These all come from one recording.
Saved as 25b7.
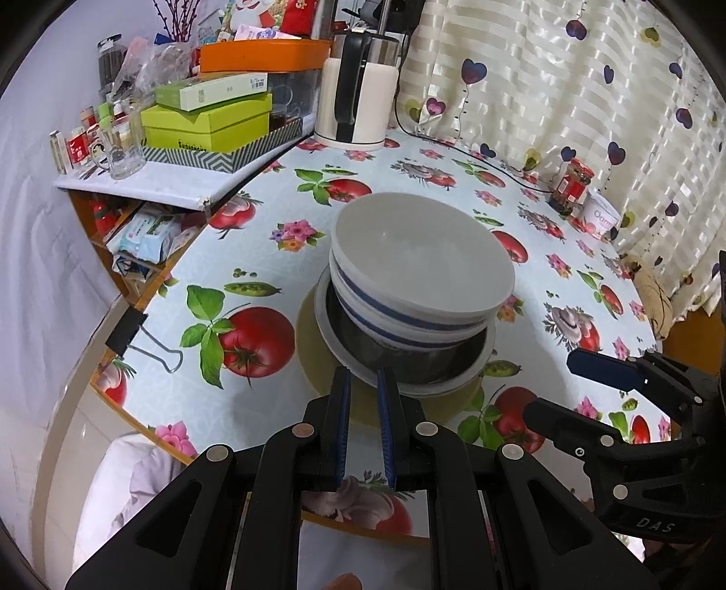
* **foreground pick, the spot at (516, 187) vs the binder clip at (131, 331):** The binder clip at (131, 331)
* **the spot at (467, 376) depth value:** 16 centimetres
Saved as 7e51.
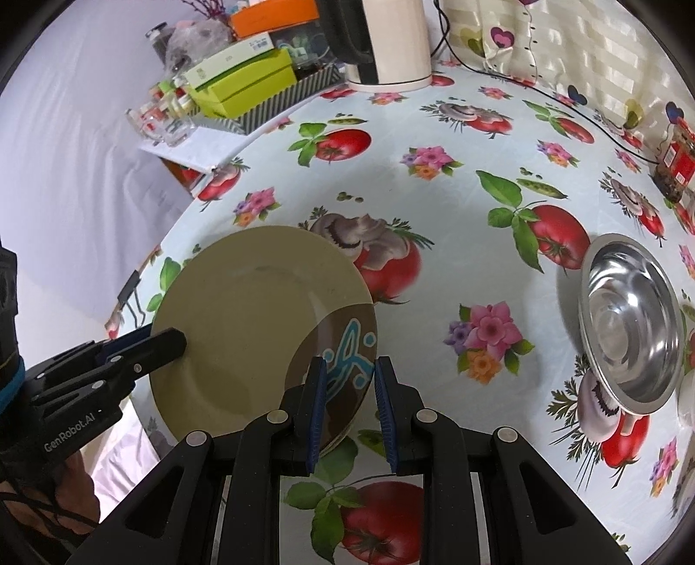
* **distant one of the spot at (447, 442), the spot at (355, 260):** The spot at (355, 260)
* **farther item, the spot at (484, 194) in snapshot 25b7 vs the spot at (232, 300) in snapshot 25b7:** The spot at (484, 194) in snapshot 25b7
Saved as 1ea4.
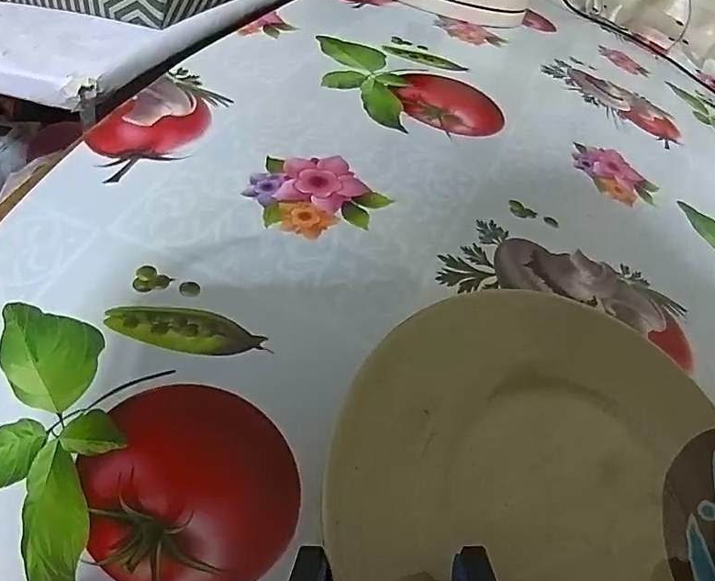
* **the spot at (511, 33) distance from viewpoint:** 43 centimetres
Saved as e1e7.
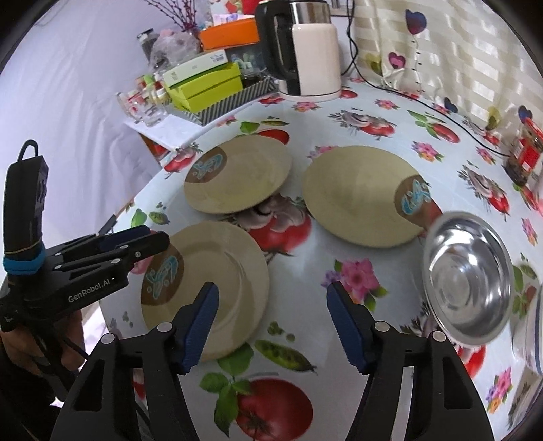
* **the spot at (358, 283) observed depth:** 17 centimetres
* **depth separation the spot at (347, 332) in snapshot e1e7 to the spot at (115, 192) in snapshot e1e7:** 80 centimetres
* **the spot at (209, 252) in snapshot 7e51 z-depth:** 16 centimetres
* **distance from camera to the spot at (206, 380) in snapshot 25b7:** 19 centimetres
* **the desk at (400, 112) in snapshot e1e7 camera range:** 31 centimetres
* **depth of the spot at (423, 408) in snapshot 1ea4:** 14 centimetres
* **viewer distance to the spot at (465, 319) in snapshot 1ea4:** 16 centimetres
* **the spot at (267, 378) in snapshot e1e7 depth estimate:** 14 centimetres
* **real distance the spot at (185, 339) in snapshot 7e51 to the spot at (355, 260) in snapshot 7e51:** 13 centimetres
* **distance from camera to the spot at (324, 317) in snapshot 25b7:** 17 centimetres
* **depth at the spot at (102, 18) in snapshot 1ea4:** 34 centimetres
